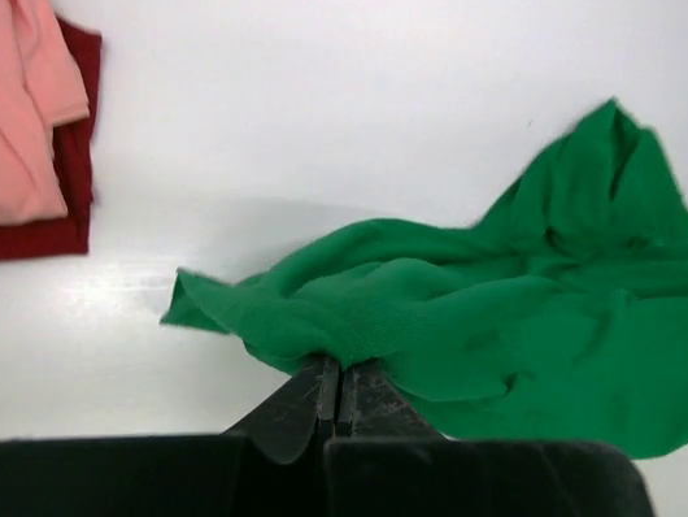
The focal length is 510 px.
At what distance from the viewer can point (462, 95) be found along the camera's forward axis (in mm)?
513

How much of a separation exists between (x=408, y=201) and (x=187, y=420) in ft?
0.906

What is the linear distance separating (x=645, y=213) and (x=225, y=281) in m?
0.417

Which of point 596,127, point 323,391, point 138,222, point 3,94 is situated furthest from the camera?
point 596,127

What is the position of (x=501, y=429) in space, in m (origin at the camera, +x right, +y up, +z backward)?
(0.114, -0.124, -0.356)

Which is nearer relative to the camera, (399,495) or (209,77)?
(399,495)

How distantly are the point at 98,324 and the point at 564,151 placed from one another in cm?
46.4

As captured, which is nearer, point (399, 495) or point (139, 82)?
point (399, 495)

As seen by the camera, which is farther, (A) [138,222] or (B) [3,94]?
(A) [138,222]

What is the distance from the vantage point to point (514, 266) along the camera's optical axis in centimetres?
45.9

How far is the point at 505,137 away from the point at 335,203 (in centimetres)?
19.4

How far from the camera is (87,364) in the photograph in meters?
0.411

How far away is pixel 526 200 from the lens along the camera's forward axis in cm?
49.2

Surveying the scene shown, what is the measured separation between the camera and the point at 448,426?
345 mm

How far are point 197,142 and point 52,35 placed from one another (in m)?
0.127

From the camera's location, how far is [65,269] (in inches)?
16.39

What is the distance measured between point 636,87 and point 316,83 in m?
0.366

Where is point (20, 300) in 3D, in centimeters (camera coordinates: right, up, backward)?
(-25.4, -3.4, -40.7)

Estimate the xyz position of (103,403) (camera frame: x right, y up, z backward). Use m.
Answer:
(-0.193, -0.117, -0.410)

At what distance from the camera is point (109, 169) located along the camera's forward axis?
1.421ft

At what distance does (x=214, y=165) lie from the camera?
45.2 cm

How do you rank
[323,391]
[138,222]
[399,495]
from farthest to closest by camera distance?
[138,222]
[323,391]
[399,495]

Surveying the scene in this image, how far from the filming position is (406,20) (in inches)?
20.06
